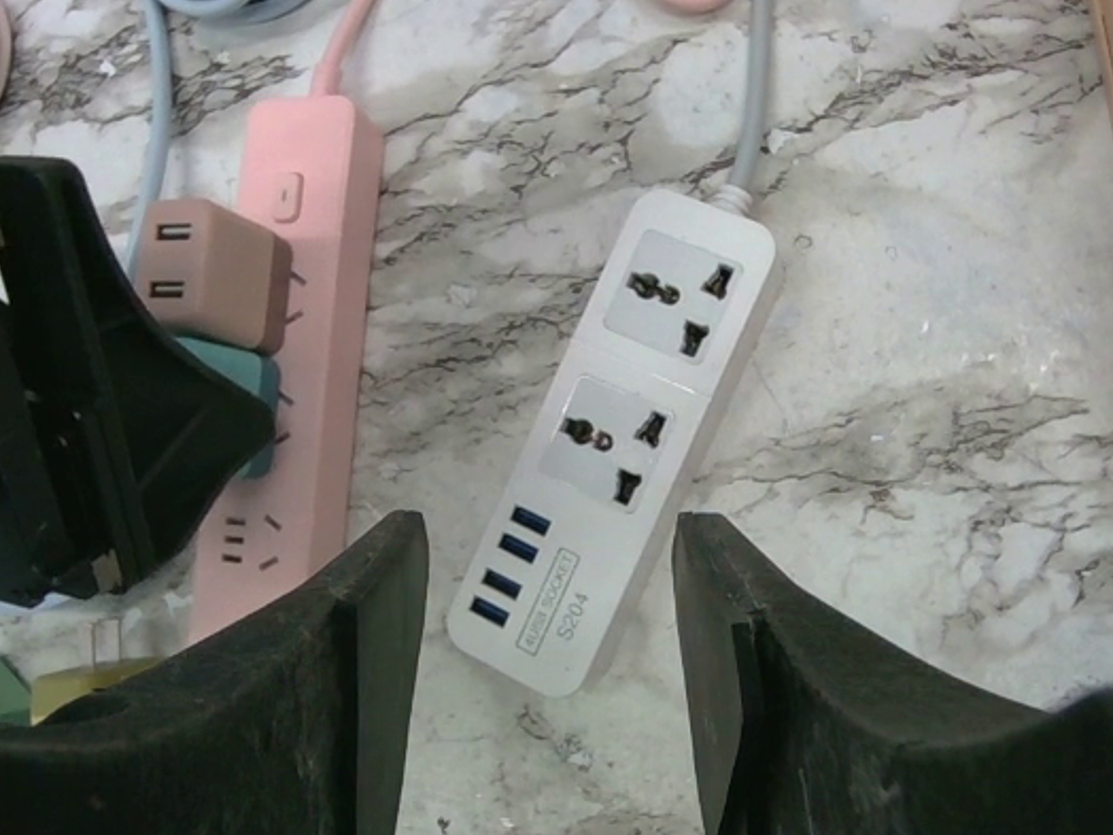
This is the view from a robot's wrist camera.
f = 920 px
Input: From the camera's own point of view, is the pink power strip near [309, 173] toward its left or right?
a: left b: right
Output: a
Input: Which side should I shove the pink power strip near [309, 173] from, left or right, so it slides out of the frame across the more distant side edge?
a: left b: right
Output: a
